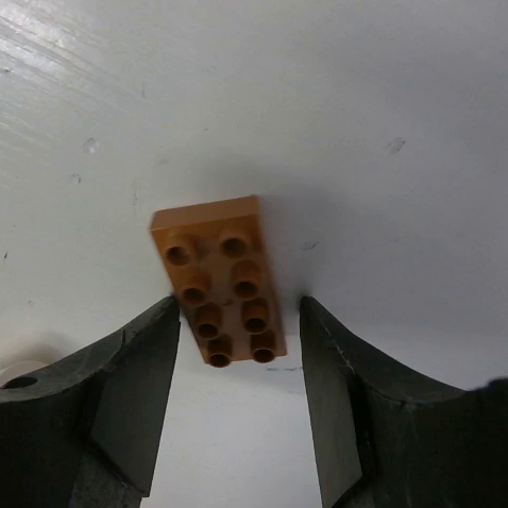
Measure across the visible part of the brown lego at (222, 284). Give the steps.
Real span ≈ 3.1 cm
Endpoints: (176, 293), (271, 275)
Span in the image = sqrt((271 - 176)^2 + (293 - 275)^2) = 97 px
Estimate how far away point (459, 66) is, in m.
0.097
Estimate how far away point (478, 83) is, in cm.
9.9
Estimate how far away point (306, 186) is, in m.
0.118
